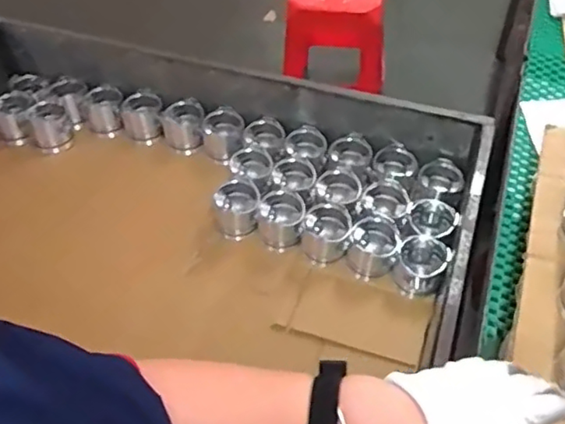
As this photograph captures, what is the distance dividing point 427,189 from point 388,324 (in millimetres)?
308

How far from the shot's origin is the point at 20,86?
1.51 metres

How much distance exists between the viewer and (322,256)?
1185mm

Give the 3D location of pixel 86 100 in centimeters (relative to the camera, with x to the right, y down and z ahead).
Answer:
(-47.1, -26.9, 147.3)

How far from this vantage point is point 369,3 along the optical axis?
196.7 cm

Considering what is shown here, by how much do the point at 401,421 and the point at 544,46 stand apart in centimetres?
91.1

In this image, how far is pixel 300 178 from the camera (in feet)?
4.18

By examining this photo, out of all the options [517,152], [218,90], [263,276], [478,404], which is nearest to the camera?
[478,404]

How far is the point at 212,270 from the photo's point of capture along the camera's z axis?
48.87 inches

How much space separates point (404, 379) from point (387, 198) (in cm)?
79.5

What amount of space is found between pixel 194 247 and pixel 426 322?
0.49 meters

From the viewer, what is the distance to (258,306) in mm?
1194

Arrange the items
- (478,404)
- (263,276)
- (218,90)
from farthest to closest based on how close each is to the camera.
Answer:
(218,90) > (263,276) > (478,404)

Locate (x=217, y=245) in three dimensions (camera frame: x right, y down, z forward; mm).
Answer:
(-133, 68, 1248)

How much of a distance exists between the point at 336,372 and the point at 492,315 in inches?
15.85

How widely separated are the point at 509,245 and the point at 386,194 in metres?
0.40

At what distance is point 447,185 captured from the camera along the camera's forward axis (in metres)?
1.26

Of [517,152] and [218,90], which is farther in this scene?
[218,90]

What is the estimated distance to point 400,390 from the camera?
1.423 ft

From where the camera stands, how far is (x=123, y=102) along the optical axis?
4.771 ft

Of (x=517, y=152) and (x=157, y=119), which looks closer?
(x=517, y=152)

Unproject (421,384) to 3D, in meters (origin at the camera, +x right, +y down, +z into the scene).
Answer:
(0.106, 0.131, 0.449)
